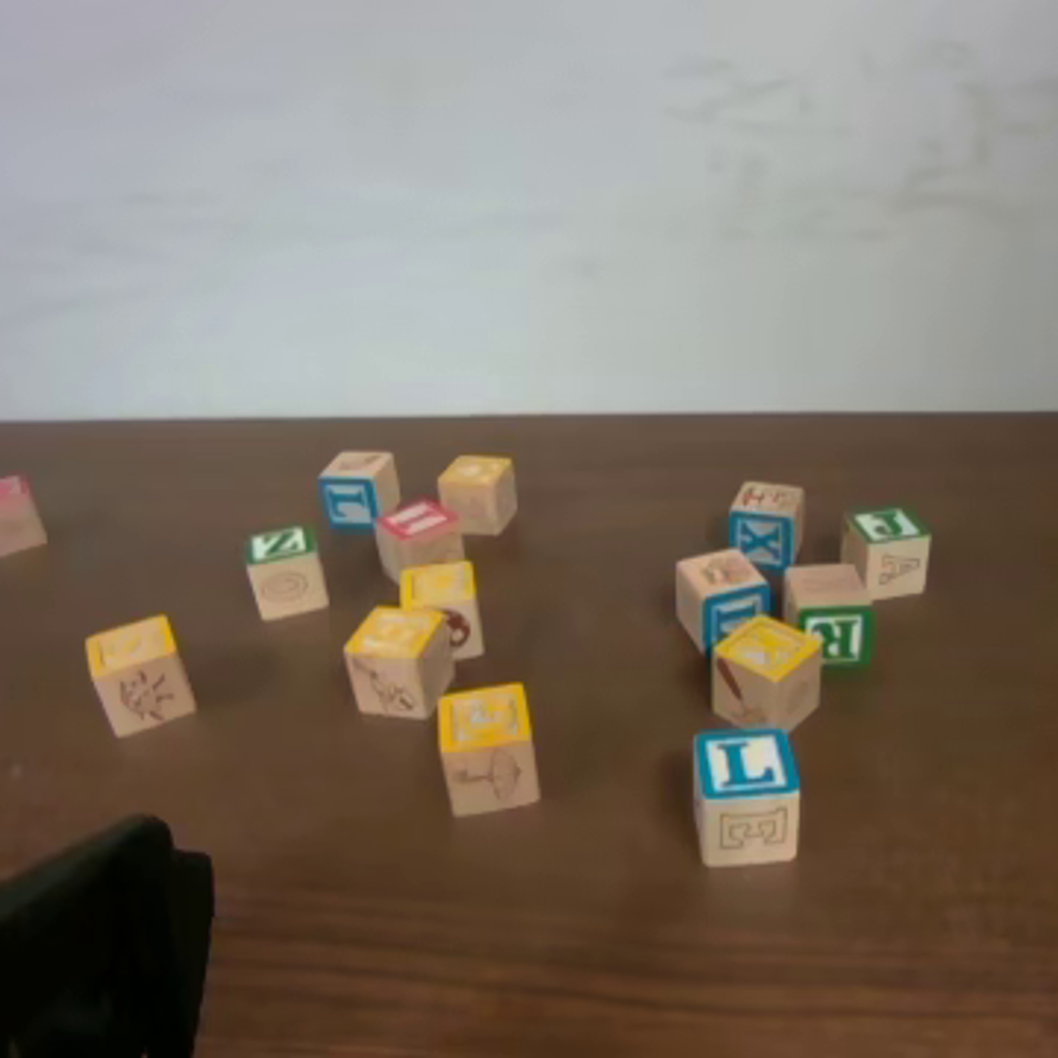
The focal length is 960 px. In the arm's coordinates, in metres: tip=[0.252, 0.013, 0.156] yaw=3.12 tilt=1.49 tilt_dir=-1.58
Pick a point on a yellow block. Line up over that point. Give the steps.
Yellow block: pixel (477, 715)
Spot straight below the gripper: below the image
Offset right in the image ≈ -0.070 m
Offset up in the image ≈ 0.192 m
Image right, in the arm's axes = (cos(yaw), sin(yaw)) = (cos(3.12), sin(3.12)) = (-1.000, 0.022)
Image up, in the arm's axes = (-sin(yaw), cos(yaw)) = (-0.022, -1.000)
Move = offset right × image right + offset up × image up = -0.070 × (-1.000, 0.022) + 0.192 × (-0.022, -1.000) = (0.066, -0.194) m
Goal = tip + move = (0.252, 0.013) + (0.066, -0.194) = (0.318, -0.181) m
Length of the move = √(0.066² + (-0.194)²) = 0.205 m
Lined up before the move (within 0.02 m)? 0.205 ≥ 0.02, so no
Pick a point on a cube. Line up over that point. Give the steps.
Cube: pixel (139, 674)
Spot straight below the gripper: below the image
Offset right in the image ≈ -0.212 m
Offset up in the image ≈ 0.229 m
Image right, in the arm's axes = (cos(yaw), sin(yaw)) = (cos(3.12), sin(3.12)) = (-1.000, 0.022)
Image up, in the arm's axes = (-sin(yaw), cos(yaw)) = (-0.022, -1.000)
Move = offset right × image right + offset up × image up = -0.212 × (-1.000, 0.022) + 0.229 × (-0.022, -1.000) = (0.207, -0.234) m
Goal = tip + move = (0.252, 0.013) + (0.207, -0.234) = (0.459, -0.221) m
Length of the move = √(0.207² + (-0.234)²) = 0.312 m
Lined up before the move (within 0.02 m)? 0.312 ≥ 0.02, so no
